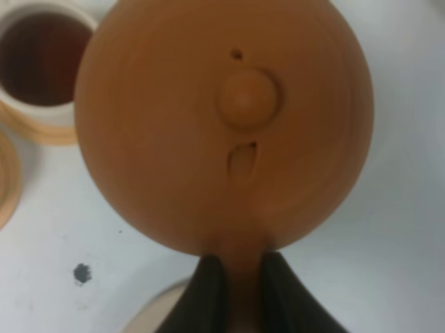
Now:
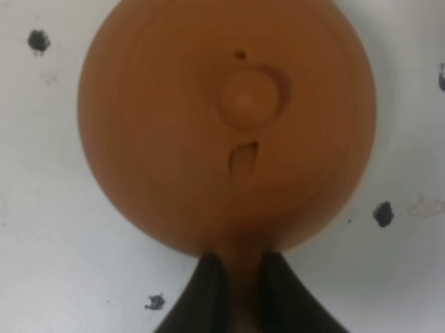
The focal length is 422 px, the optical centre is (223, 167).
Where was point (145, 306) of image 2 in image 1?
out of view
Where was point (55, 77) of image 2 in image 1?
[84, 305]
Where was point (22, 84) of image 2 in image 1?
[57, 303]
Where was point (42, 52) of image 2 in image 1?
[81, 282]
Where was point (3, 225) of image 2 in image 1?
out of view
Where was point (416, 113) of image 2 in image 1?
out of view
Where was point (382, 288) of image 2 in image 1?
out of view
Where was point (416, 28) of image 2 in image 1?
out of view
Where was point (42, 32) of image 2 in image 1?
[87, 267]
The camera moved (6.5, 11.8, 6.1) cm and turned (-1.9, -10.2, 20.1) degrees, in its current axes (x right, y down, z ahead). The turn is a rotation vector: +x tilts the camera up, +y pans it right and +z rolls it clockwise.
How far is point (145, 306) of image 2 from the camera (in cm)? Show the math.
Same point in image 1: out of view, so can't triangulate
Estimated depth ≈ 17.0 cm
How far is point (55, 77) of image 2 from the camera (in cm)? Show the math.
Same point in image 1: (84, 305)
Lens distortion: small
Without the rotation = (84, 305) rotated by (1.9, 10.2, -20.1) degrees = (213, 311)
Parallax in y = 311 - 77 = 234 px
Pixels from centre = 311 - 167 = 144 px
Depth = (focal length × move down - pixels from centre × move ahead) / parallax = (422 × 11.8 - 144 × 6.1) / 234 = (4979.6 - 878.4) / 234 = 4101.2 / 234 = 17.5 cm
